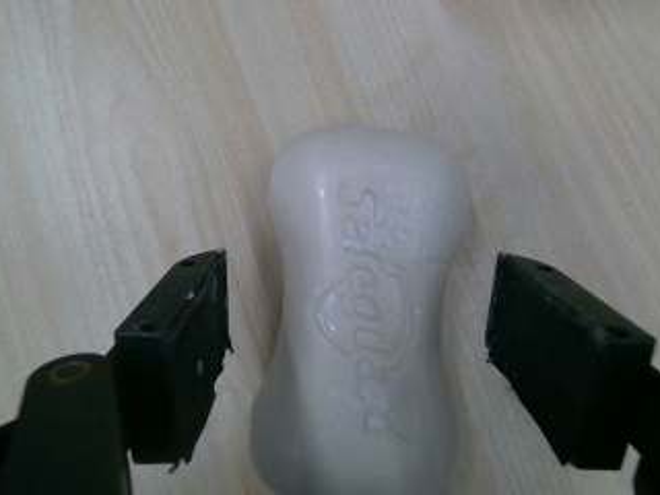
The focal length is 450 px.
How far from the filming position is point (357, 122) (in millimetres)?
136

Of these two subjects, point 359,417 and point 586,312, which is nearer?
point 586,312

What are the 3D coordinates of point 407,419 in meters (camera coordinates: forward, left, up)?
(0.103, -0.018, -0.039)

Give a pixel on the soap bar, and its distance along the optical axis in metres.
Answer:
(364, 310), 0.105 metres

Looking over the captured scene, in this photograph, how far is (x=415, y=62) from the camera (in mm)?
139

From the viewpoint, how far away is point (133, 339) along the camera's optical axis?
6.4 centimetres

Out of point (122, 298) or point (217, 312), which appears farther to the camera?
point (122, 298)

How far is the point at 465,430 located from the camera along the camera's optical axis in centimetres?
13.2

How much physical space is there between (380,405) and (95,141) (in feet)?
0.36

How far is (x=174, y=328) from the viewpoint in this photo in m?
0.07

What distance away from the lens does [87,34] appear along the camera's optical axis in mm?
132

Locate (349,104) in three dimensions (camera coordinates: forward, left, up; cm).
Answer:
(13.6, -0.6, 4.3)

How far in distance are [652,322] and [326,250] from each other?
10.7cm

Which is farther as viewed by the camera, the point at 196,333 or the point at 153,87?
the point at 153,87

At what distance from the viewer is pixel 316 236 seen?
0.349ft

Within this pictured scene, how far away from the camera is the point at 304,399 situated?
10.2 cm

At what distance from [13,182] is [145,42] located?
57 mm

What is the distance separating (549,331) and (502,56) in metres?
0.10
